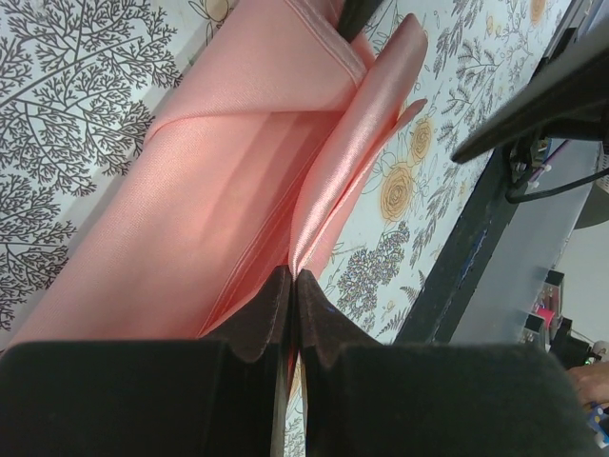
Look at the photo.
1. Depth reading at point (152, 211)? Use millimetres. No need to be exact. Leave out the unit.
131
2. Are the camera and point (324, 126) separated by more than 380 mm? Reply YES or NO.
NO
3. Point (588, 211): more than 2300 mm from the lens or not? Reply YES or NO.
NO
